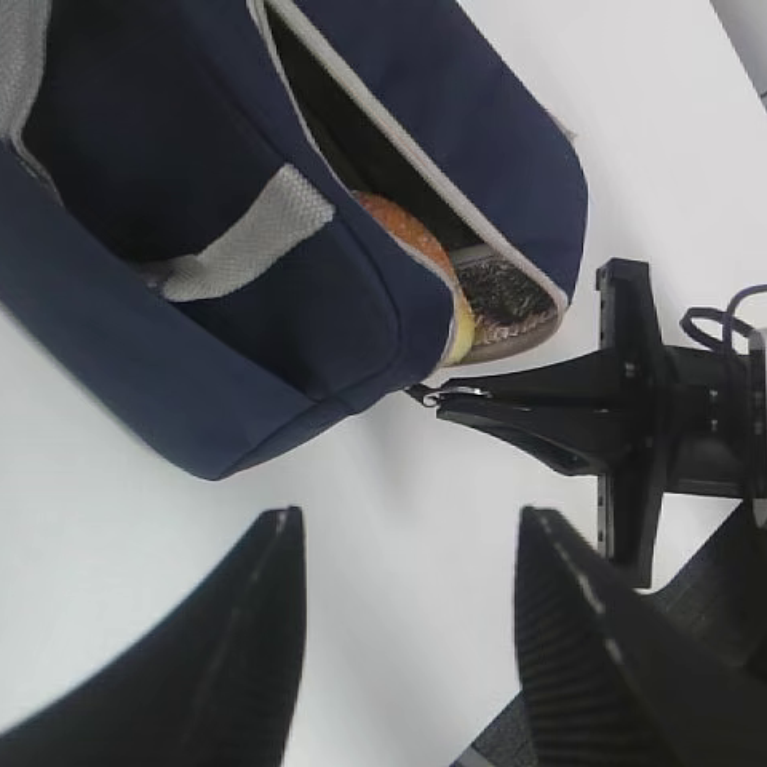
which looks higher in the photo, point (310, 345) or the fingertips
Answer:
point (310, 345)
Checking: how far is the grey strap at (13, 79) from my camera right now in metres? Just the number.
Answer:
0.246
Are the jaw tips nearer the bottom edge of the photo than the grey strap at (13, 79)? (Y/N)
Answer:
Y
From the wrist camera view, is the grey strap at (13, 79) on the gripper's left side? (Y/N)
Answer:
Y
